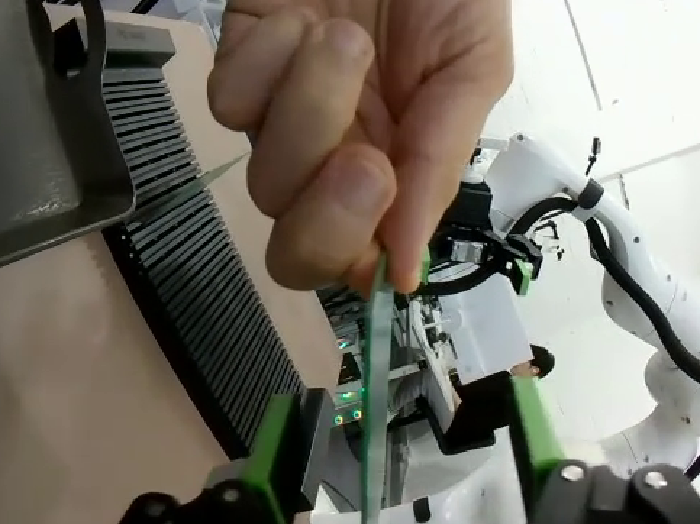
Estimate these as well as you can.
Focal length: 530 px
Prompt: is the spot at pixel (405,482) closer than 2 m to the camera
Options: No | Yes
Response: No

Prompt: Quick check: how far is the spot at pixel (558,133) from the spot at pixel (616,74)?
Options: 0.4 m | 2.2 m | 1.2 m | 0.7 m
Response: 0.7 m

Prompt: So how much further back is the spot at pixel (616,74) than the spot at pixel (634,461), then?
Options: 3.0 m | 0.8 m | 1.6 m
Response: 3.0 m

